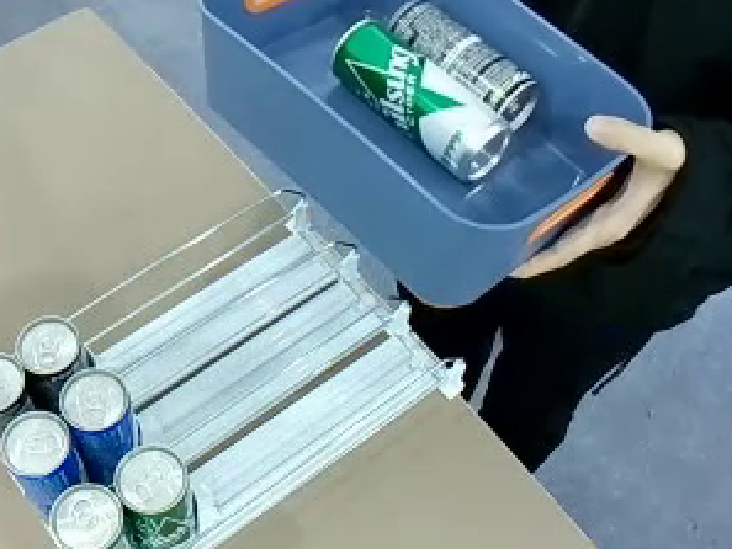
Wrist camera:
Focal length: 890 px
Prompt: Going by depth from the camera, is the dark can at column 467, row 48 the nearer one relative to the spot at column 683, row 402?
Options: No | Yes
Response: Yes

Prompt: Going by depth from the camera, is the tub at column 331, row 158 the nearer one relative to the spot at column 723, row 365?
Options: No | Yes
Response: Yes

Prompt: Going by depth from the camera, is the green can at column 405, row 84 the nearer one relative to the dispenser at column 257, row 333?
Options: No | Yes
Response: Yes

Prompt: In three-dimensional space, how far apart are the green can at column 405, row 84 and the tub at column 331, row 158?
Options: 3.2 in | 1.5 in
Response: 3.2 in

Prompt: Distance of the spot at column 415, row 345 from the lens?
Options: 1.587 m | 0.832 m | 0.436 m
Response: 0.832 m

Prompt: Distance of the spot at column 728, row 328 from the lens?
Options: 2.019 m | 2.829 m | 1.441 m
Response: 2.019 m

